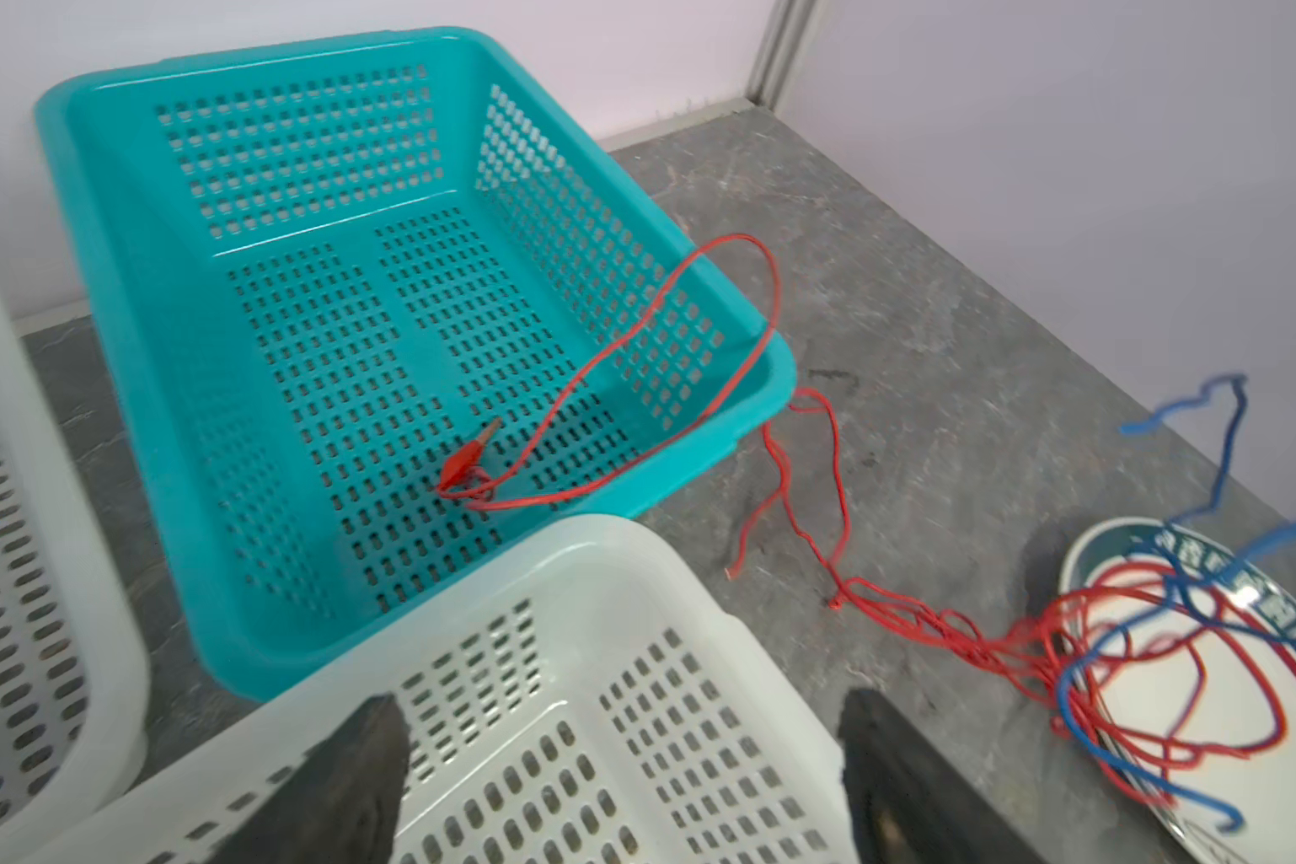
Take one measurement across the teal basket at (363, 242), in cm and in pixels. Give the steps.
Actual span ~ 26.3 cm
Edges: (124, 411), (616, 165)
Apparent span = sqrt((616 - 124)**2 + (411 - 165)**2) = 550 px
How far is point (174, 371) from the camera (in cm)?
23.9
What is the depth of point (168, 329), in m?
0.263
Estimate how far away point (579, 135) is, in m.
0.357
